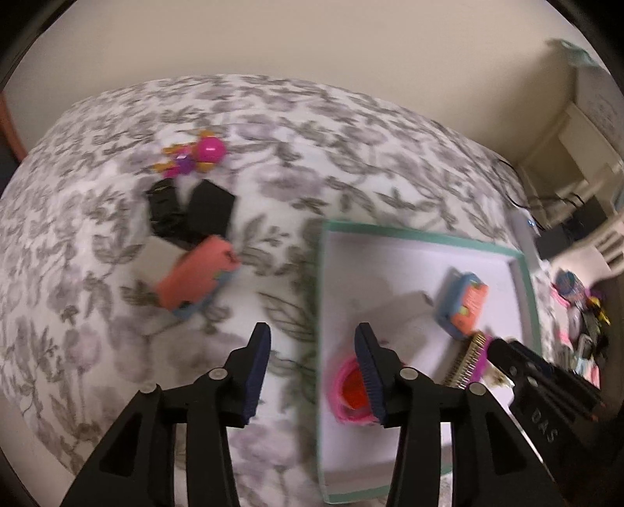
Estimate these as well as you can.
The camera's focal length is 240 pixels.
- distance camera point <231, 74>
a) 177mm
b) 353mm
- b) 353mm
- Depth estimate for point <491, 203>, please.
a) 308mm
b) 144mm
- a) 308mm
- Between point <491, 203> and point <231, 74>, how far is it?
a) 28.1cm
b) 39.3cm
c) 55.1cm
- c) 55.1cm
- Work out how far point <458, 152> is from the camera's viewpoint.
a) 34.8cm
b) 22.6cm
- a) 34.8cm
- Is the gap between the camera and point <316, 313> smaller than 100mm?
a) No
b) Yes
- a) No
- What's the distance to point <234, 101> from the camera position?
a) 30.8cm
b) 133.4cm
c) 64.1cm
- a) 30.8cm
